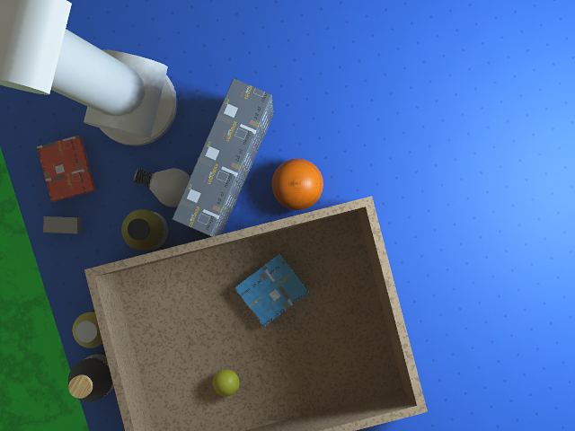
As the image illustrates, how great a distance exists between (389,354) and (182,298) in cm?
32.0

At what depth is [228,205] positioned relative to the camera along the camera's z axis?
6.492 feet

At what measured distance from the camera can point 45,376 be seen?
10.034 feet

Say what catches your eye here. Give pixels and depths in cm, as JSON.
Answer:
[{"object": "box", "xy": [225, 159], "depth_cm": 186.6}, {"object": "block", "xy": [62, 224], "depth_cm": 210.7}]

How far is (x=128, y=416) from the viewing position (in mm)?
1919

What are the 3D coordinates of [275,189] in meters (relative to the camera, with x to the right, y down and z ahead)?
(-0.018, -0.039, 2.093)

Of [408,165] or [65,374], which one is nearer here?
[408,165]

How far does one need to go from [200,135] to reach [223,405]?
40.7 cm

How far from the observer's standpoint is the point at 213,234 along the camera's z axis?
6.288 ft

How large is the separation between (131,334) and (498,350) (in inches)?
21.64

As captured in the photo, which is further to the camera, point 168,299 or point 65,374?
point 65,374

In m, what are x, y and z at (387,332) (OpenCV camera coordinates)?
(0.150, 0.176, 2.139)

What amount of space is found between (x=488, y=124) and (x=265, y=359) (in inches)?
19.16

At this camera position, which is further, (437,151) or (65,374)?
(65,374)

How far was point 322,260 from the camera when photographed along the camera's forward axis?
7.026 ft

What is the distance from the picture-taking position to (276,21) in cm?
215.2

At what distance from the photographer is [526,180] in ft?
7.05

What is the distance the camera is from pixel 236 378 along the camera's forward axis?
83.02 inches
